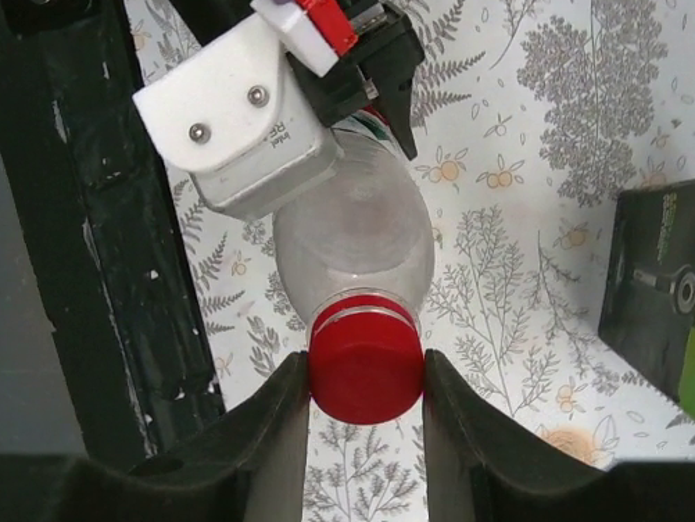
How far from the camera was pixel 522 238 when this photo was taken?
35.9 centimetres

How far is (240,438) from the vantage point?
0.086 m

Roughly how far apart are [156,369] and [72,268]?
9.9 cm

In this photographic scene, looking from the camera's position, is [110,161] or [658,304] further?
[110,161]

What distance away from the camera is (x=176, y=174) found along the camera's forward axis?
1.310 ft

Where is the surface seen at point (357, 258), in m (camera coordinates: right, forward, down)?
(0.003, 0.172, 0.000)

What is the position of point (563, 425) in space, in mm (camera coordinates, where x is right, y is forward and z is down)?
(150, 364, 114)

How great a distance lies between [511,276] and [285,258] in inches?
8.56

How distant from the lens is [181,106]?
0.159 meters

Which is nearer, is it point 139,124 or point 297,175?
point 297,175

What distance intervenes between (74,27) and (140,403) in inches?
11.05

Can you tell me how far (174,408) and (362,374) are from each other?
0.326m

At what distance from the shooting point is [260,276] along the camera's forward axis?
39.5 centimetres

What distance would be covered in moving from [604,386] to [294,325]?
219 millimetres

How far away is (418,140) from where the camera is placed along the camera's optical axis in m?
0.367

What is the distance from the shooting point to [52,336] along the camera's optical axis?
1.415 feet

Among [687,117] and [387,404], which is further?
[687,117]

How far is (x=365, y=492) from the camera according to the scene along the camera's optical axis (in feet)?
1.293

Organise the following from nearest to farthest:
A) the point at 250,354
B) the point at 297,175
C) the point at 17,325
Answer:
1. the point at 297,175
2. the point at 250,354
3. the point at 17,325

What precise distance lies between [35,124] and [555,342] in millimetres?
408

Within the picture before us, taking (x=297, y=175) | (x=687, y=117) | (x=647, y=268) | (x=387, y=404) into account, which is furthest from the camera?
(x=687, y=117)

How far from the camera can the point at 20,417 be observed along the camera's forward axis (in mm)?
444

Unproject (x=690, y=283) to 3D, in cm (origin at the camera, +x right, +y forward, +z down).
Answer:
(14.7, 22.5, 1.0)
